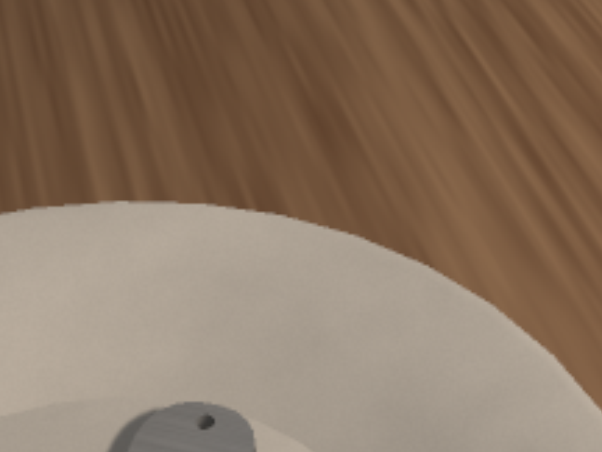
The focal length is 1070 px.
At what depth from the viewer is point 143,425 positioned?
0.763 ft

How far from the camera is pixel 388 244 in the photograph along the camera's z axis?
283mm

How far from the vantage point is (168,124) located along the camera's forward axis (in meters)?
0.326

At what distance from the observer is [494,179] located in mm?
301

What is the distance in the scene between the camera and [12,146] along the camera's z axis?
12.63 inches

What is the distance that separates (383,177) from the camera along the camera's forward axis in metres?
0.304

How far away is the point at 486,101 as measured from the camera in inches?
12.99

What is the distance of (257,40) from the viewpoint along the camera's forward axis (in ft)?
1.179
